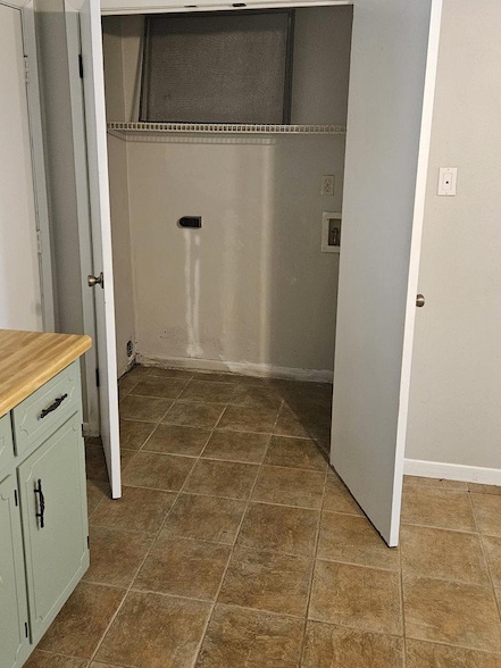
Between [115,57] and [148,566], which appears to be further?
[115,57]

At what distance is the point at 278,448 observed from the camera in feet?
11.4

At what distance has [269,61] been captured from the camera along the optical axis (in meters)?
3.71

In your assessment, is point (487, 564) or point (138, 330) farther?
point (138, 330)

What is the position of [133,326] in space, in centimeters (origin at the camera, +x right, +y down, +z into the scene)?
(-80, -5, 451)

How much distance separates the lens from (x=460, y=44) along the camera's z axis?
2.65 meters

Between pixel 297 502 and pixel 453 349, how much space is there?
3.23ft

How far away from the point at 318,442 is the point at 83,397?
49.9 inches

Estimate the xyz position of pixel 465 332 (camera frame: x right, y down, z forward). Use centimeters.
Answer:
(96, -1, 300)

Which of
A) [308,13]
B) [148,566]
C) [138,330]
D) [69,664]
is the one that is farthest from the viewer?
[138,330]

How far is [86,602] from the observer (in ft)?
7.72

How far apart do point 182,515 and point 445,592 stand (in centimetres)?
108

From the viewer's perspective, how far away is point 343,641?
222cm

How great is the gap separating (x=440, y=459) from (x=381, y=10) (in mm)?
2011

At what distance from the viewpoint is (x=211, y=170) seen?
161 inches

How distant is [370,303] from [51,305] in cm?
162

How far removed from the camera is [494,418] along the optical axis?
3103 millimetres

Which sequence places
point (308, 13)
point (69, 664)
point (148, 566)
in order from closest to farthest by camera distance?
point (69, 664) < point (148, 566) < point (308, 13)

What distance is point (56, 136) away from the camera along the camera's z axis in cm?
313

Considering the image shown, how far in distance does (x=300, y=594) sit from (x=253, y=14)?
9.81 ft

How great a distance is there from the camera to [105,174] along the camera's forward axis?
101 inches

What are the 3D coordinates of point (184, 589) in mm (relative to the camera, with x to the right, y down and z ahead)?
(-238, 912, 2435)

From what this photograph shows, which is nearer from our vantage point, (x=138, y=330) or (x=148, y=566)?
(x=148, y=566)
